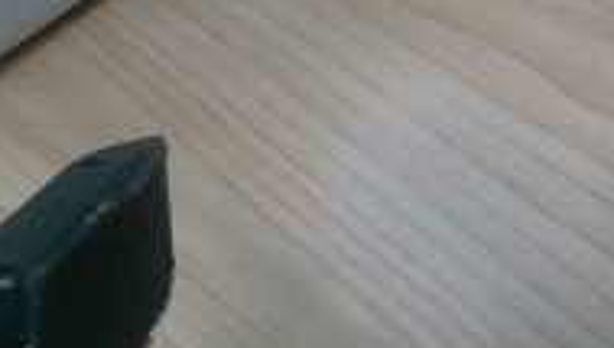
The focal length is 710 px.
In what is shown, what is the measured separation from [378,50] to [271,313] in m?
0.07

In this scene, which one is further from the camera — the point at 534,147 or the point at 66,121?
the point at 66,121

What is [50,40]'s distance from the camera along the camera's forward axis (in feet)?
0.63

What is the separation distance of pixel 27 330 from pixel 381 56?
118mm

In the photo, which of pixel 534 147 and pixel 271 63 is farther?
pixel 271 63

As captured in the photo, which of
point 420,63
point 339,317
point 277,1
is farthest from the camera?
point 277,1

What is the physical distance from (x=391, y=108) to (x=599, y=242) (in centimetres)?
5.4

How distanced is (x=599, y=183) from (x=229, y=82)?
0.287 feet

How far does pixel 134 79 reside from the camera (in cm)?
17.7

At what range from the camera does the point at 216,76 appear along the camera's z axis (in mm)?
174

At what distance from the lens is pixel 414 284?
132 mm

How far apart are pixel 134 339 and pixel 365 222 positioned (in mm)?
63

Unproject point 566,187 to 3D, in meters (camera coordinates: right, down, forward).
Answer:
(0.052, 0.003, 0.139)

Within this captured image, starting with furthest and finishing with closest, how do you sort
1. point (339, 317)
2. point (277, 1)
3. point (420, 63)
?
point (277, 1) → point (420, 63) → point (339, 317)

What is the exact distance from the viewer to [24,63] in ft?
0.62

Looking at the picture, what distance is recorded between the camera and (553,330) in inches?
4.81

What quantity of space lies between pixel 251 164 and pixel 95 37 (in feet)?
0.21

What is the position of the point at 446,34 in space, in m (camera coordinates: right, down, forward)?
(0.034, -0.034, 0.169)

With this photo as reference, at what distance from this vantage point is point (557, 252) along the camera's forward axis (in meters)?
0.13

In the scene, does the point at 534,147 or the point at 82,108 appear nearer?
the point at 534,147

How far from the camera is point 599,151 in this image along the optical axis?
142 millimetres

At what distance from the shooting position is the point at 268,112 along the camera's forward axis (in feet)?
0.54

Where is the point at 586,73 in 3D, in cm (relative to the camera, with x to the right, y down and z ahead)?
(6.4, -2.3, 15.5)
